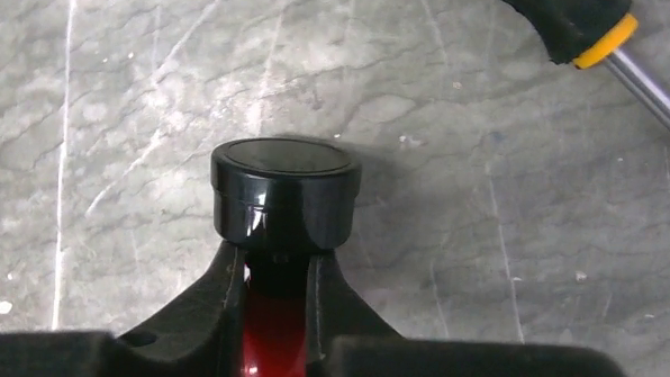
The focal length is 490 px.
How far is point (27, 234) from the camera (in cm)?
19.4
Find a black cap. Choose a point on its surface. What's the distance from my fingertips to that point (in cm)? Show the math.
Where the fingertips would meet: pixel (284, 249), depth ≈ 14.9 cm
Black cap: pixel (286, 179), depth ≈ 12.0 cm
Ahead = object depth - fingertip depth = 12.0 - 14.9 = -2.9 cm
Right of the fingertips ≈ 0.1 cm
Down from the fingertips ≈ -2.1 cm
Straight-line distance = √(ahead² + right² + down²) = √((-2.9)² + 0.1² + (-2.1)²) = 3.6 cm
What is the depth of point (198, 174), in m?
0.17
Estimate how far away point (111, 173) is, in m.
0.18
